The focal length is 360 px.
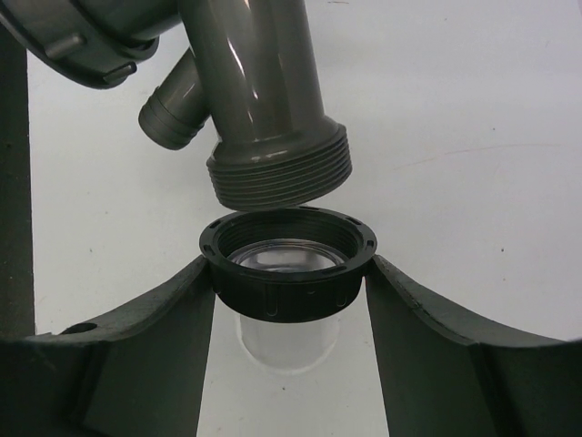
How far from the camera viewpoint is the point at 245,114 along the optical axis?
0.389ft

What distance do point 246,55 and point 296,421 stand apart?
12.71 inches

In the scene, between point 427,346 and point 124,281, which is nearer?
point 427,346

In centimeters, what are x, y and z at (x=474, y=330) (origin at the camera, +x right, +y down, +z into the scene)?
(3.7, 2.3, 7.1)

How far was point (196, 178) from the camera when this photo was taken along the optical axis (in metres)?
0.34

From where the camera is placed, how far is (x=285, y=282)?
0.12 m

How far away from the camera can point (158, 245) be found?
0.32 meters

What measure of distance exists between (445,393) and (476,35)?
51.8 cm

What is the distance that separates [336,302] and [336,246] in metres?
0.04

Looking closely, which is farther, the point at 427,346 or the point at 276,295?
the point at 276,295

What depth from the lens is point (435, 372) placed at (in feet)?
0.24

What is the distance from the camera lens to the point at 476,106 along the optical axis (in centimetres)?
43.7

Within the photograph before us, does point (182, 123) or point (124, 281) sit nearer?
point (182, 123)

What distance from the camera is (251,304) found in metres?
0.13

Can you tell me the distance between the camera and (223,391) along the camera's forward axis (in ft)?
1.03

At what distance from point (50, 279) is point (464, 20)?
1.811ft

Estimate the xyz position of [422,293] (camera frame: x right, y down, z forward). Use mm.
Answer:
(37, 21, 98)

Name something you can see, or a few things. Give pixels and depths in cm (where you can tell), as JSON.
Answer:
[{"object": "clear tube", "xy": [286, 341]}, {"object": "black threaded collar", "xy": [286, 264], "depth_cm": 17.8}]
